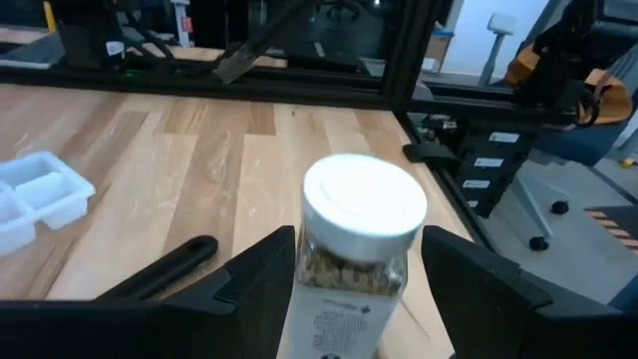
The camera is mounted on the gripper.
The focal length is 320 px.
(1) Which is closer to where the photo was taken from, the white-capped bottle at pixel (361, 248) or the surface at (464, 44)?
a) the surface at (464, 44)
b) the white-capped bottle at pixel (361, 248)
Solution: b
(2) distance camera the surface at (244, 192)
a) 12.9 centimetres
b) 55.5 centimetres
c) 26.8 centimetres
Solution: c
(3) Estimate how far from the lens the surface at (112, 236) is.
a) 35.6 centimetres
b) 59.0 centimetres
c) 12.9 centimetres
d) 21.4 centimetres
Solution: d
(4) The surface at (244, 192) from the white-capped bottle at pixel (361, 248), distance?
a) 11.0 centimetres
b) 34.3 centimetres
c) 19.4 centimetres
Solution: c
